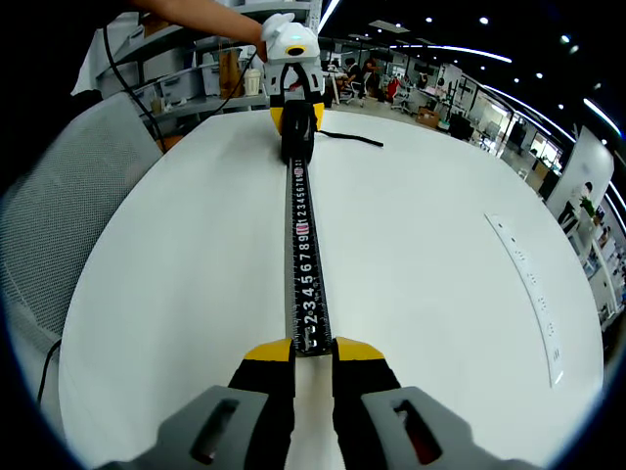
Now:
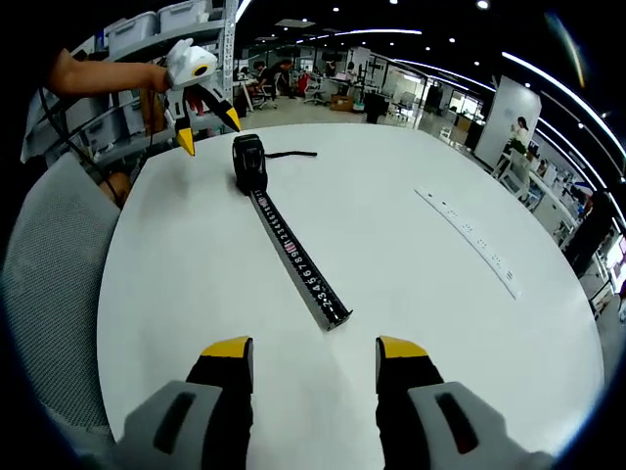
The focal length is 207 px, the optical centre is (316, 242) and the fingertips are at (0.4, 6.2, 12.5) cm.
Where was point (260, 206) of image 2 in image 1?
[293, 175]
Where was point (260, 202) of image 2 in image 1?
[295, 171]
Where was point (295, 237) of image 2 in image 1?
[314, 218]
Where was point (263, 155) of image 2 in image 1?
[316, 123]
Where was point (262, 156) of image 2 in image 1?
[312, 121]
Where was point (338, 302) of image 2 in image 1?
[325, 324]
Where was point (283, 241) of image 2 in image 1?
[297, 218]
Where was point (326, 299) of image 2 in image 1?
[312, 312]
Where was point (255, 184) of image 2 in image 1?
[298, 153]
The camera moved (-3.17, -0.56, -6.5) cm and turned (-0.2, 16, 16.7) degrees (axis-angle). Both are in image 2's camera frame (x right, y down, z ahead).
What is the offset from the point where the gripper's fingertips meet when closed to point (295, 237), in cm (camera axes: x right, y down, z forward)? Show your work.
Match in image 1: (314, 218)
Lens distortion: small
Without the rotation = (314, 218) rotated by (0.2, -16, -16.7) degrees = (248, 226)
Disparity in x = 248 − 295 = -47 px
Pixels from centre = 248 − 316 = -68 px
Depth = (focal length × move right − pixels from centre × move ahead) ÷ disparity = (207 × (-3.17) − (-68) × (-6.5)) ÷ (-47) = (-656.19 − 442) ÷ (-47) = -1098.19 ÷ (-47) = 23.4 cm
Right of the camera = (x − centre x) × depth ÷ focal length = (295 − 316) × 23.4 ÷ 207 = -2.4 cm
Down from the camera = (y − centre y) × depth ÷ focal length = (237 − 242) × 23.4 ÷ 207 = -0.6 cm
From the fingertips = (right, down, depth) − fingertips = (-2.4, -0.6, 23.4) − (0.4, 6.2, 12.5) = (-2.8, -6.8, 10.9) cm
Would closing now pinch that exact spot? no
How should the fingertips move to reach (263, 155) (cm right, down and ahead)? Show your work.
Match in image 1: (316, 123)
Lens distortion: large, but it has little effect on this depth
Without the rotation = (316, 123) rotated by (0.2, -16, -16.7) degrees = (220, 128)
Disparity in x = 220 − 263 = -43 px
Pixels from centre = 220 − 316 = -96 px
Depth = (focal length × move right − pixels from centre × move ahead) ÷ disparity = (207 × (-3.17) − (-96) × (-6.5)) ÷ (-43) = (-656.19 − 624) ÷ (-43) = -1280.19 ÷ (-43) = 29.8 cm
Right of the camera ≈ -8.3 cm
Down from the camera ≈ -13.7 cm
From the fingertips = (right, down, depth) − fingertips = (-8.3, -13.7, 29.8) − (0.4, 6.2, 12.5) = (-8.7, -19.9, 17.3) cm
Would closing now pinch that exact spot? no
